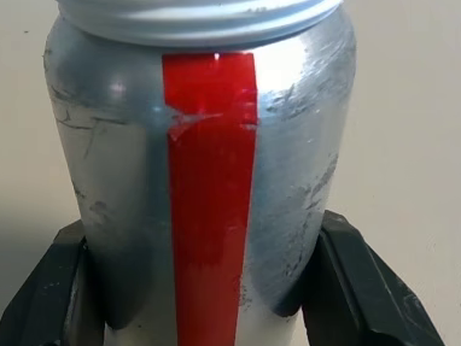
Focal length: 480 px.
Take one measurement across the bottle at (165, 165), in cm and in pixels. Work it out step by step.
Real size ≈ 4.6 cm
Edges: (69, 165), (336, 165)
Size in the image = 336 - 69 = 267 px
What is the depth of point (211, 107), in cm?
6.5
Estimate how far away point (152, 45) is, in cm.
6.4
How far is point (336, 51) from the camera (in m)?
0.069
